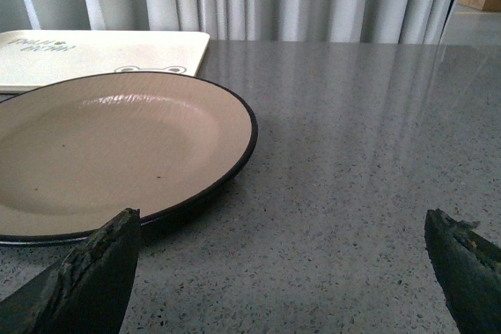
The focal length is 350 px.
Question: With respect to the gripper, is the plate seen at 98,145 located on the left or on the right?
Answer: Should be left.

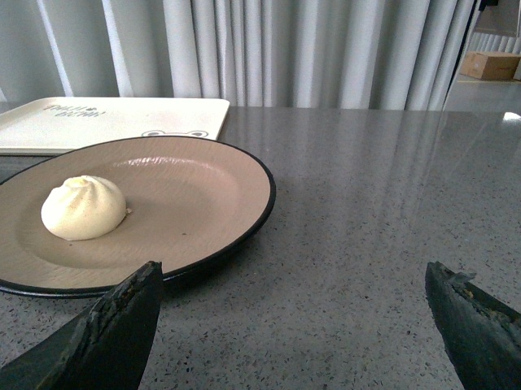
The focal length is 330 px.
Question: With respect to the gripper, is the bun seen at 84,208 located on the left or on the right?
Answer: Should be left.

